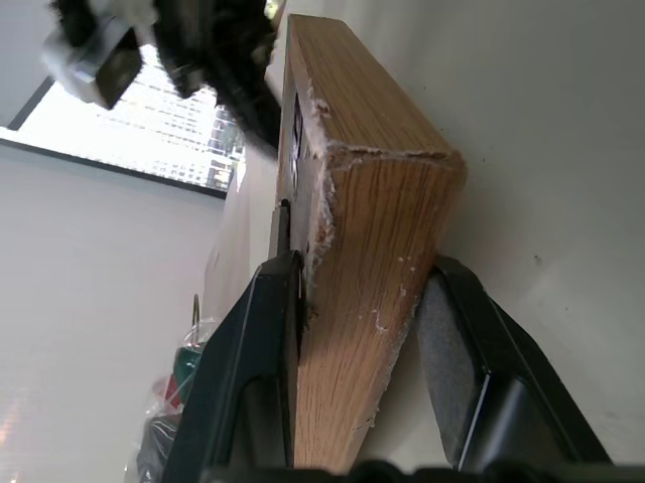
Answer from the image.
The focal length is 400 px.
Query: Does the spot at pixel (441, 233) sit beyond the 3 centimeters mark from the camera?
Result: Yes.
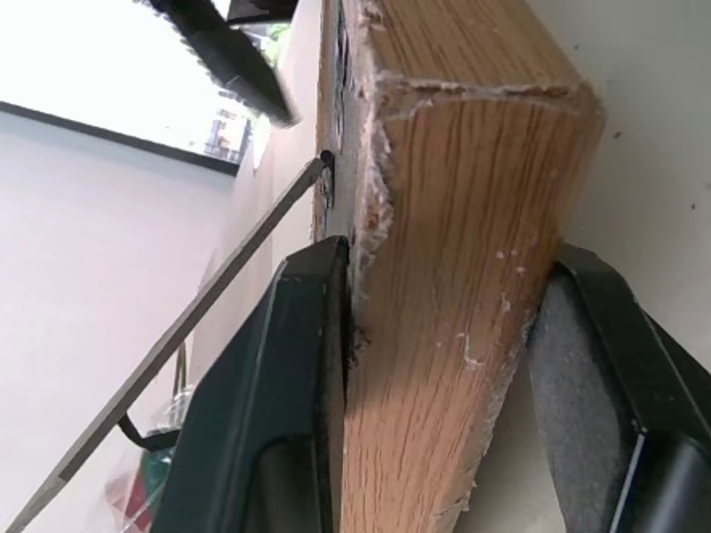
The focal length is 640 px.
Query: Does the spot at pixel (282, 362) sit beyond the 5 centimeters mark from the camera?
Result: Yes.
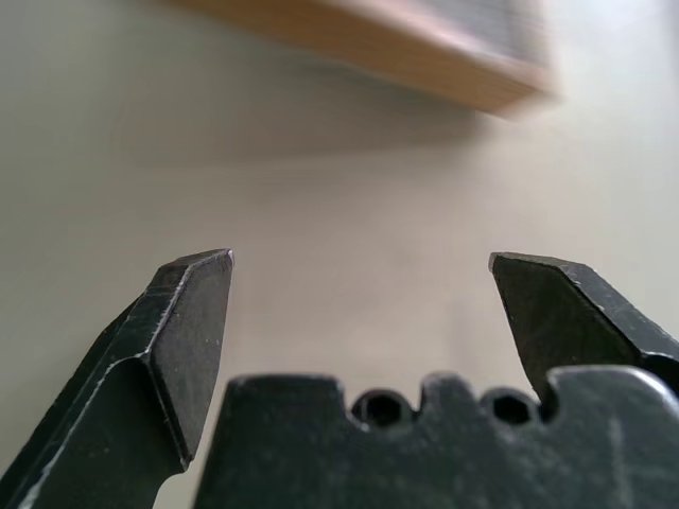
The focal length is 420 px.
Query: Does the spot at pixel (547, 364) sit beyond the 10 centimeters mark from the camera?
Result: No.
